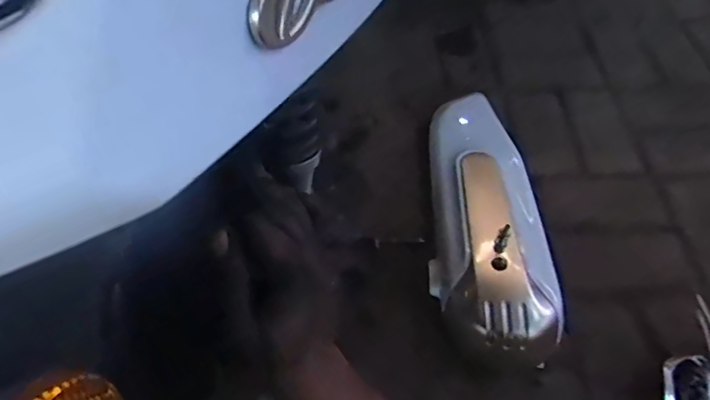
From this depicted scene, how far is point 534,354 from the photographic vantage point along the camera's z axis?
697 millimetres

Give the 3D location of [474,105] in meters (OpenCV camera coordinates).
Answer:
(0.227, -0.179, 0.948)

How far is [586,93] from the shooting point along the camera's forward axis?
1048 mm

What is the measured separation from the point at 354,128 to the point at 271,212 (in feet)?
2.05

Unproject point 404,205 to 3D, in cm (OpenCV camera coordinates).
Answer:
(8.4, 0.8, 83.8)

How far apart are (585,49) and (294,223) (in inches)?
37.22

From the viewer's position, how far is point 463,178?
0.78m

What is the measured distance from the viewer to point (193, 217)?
0.855 feet

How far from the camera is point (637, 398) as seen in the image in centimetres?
65.7

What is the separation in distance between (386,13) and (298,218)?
2.905ft

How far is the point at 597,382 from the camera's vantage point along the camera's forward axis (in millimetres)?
674

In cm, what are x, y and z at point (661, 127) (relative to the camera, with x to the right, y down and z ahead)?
(58.3, -13.9, 95.2)

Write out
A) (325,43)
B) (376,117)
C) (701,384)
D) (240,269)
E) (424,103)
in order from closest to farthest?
(325,43), (240,269), (701,384), (376,117), (424,103)

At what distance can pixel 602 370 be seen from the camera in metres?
0.68

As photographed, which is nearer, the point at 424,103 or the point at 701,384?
the point at 701,384

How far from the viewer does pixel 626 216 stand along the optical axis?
0.88 meters

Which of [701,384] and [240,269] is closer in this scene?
[240,269]

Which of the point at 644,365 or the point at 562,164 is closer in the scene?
the point at 644,365

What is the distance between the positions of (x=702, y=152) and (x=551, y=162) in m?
0.25

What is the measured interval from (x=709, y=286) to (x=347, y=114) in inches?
25.09

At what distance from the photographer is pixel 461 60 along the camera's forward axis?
1009 mm

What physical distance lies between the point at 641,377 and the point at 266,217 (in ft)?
2.05

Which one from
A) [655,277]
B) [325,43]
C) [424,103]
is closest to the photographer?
[325,43]
